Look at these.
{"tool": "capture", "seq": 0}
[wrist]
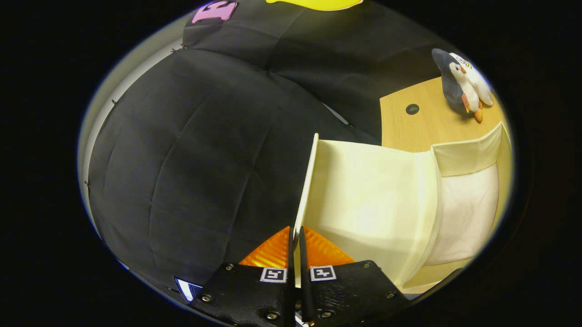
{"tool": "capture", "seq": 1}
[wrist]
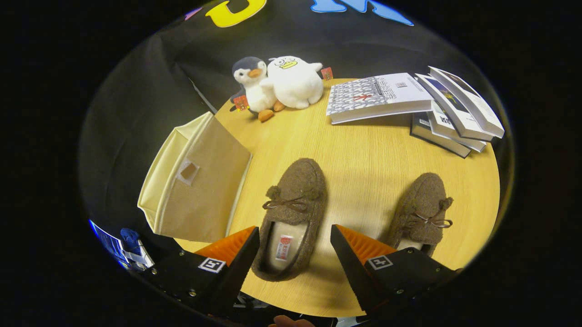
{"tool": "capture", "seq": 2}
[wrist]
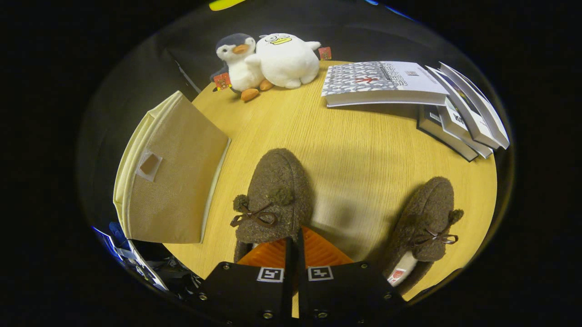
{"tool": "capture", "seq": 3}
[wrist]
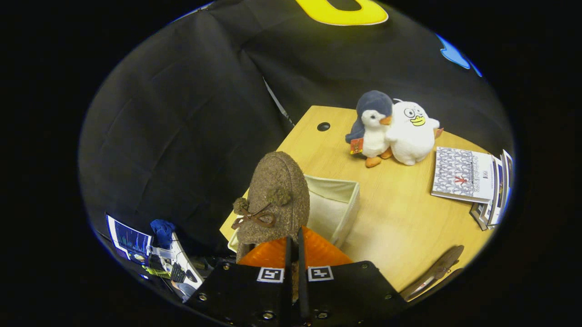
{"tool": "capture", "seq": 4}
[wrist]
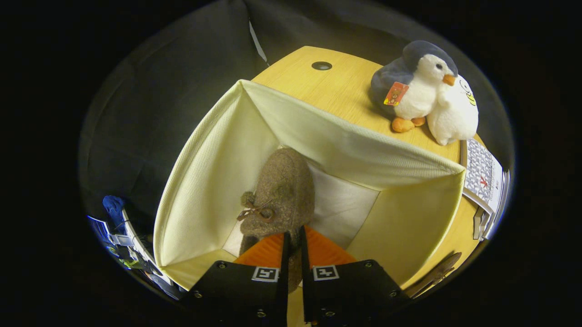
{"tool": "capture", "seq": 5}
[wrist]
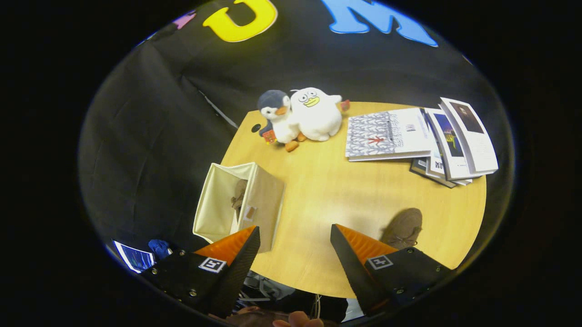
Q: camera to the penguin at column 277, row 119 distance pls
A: approx. 0.427 meters
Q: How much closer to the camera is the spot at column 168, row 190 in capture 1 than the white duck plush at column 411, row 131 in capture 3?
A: 0.109 meters
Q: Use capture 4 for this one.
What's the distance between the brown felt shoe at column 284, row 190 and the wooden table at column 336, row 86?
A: approx. 0.299 meters
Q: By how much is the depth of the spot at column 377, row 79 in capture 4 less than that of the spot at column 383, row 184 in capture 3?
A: 0.198 meters
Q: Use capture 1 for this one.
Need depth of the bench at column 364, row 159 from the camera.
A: approx. 0.264 meters
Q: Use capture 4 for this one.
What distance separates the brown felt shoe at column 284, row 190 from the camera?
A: approx. 0.144 meters
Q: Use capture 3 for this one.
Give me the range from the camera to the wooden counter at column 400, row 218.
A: approx. 0.291 meters
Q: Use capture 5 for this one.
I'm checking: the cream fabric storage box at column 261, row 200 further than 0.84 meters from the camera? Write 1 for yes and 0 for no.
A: 0
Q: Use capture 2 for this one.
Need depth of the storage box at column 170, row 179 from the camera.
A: approx. 0.162 meters
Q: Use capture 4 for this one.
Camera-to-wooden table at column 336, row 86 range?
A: approx. 0.283 meters
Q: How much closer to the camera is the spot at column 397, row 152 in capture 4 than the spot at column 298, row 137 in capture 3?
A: 0.542 meters
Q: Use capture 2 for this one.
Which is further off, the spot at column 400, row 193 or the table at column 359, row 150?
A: the table at column 359, row 150
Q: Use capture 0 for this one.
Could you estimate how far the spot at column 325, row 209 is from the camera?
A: approx. 0.193 meters
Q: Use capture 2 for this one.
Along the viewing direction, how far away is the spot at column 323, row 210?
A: approx. 0.199 meters
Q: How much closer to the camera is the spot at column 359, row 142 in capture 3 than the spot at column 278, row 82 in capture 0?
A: 0.274 meters
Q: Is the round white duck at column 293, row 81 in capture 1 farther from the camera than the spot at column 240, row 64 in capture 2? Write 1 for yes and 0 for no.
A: 1
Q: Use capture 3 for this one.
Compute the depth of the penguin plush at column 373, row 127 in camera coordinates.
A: approx. 0.311 meters
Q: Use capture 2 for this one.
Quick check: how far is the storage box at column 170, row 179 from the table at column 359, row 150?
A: approx. 0.296 meters
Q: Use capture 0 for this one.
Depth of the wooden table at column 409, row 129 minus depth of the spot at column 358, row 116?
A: approx. -0.419 meters
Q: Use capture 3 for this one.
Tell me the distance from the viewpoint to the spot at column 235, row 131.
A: approx. 0.790 meters
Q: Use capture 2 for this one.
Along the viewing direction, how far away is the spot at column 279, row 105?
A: approx. 0.309 meters
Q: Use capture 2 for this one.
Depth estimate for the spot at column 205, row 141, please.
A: approx. 0.227 meters
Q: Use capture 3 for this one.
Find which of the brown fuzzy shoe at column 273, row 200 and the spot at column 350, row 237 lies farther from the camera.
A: the spot at column 350, row 237
